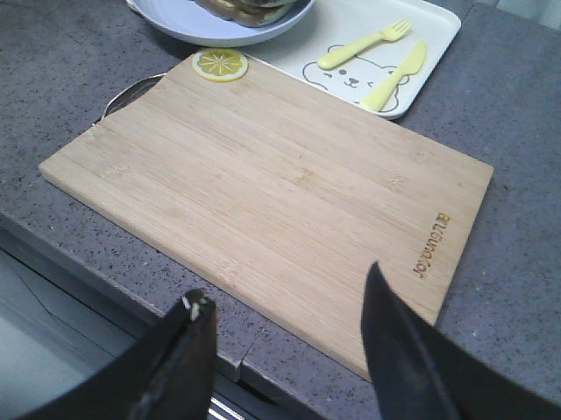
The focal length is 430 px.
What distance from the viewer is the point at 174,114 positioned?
0.410 m

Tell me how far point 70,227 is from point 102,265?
0.150 feet

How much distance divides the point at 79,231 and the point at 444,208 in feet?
0.992

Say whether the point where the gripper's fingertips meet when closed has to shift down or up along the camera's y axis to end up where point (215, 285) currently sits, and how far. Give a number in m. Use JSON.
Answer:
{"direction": "down", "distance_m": 0.032}

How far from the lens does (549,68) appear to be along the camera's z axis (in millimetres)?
559

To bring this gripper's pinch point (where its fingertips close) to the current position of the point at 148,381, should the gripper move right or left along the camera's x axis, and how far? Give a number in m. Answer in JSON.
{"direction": "left", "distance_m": 0.024}

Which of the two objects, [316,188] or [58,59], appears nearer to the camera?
[316,188]

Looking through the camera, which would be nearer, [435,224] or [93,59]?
[435,224]

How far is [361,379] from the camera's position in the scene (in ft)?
0.969

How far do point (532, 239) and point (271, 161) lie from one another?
241 mm

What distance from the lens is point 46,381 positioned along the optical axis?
1021mm

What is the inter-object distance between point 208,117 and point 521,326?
12.49 inches

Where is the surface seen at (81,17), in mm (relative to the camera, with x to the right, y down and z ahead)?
(-232, -217, 517)

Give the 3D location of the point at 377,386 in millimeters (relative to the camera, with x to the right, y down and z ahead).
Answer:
(22, 41, 94)

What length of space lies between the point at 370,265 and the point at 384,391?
9.72 inches

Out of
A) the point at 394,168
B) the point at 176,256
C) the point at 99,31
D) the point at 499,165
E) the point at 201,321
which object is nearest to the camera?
the point at 201,321

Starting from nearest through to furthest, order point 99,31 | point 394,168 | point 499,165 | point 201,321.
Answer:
point 201,321 → point 394,168 → point 499,165 → point 99,31

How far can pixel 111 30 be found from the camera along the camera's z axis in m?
0.507

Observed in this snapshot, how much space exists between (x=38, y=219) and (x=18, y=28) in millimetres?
274

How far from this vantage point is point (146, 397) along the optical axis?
6.7cm

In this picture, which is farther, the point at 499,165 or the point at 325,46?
the point at 325,46

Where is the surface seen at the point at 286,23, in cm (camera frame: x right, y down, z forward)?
(0.9, -19.4, 47.6)

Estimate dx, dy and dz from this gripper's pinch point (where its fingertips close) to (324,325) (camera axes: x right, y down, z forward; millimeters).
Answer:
(29, 55, 183)

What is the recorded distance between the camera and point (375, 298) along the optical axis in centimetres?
10.2

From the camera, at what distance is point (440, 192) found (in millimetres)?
383

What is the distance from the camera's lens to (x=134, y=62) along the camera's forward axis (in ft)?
1.562

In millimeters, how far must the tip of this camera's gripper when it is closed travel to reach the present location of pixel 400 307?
33
